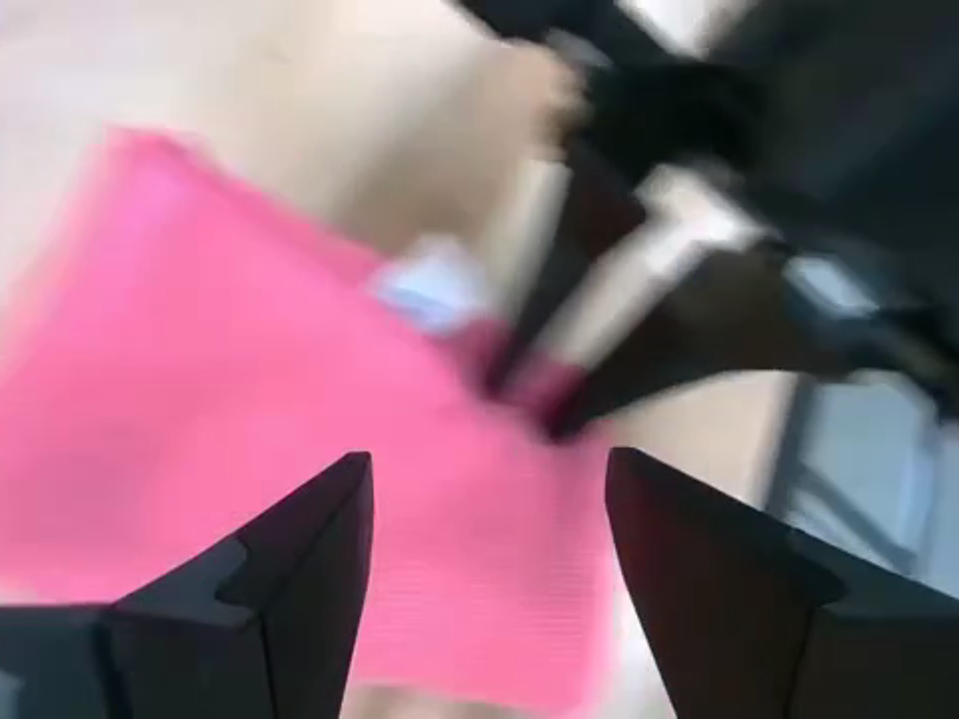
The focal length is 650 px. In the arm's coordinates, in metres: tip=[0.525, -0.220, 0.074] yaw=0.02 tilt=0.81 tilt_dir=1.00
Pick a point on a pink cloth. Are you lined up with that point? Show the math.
Pink cloth: at (206, 366)
Spot straight below the gripper: (336, 506)
Offset right in the picture ≈ -0.035 m
Offset up in the picture ≈ 0.032 m
Picture right, in the arm's axes = (cos(yaw), sin(yaw)) = (cos(0.02), sin(0.02)) = (1.000, 0.020)
Picture up, in the arm's axes = (-sin(yaw), cos(yaw)) = (-0.020, 1.000)
Move = offset right × picture right + offset up × picture up = -0.035 × (1.000, 0.020) + 0.032 × (-0.020, 1.000) = (-0.036, 0.031) m
Goal = tip + move = (0.525, -0.220) + (-0.036, 0.031) = (0.489, -0.189) m
Distance to move = √((-0.036)² + 0.031²) = 0.048 m
Lined up (within 0.02 m)? 0.048 ≥ 0.02, so no
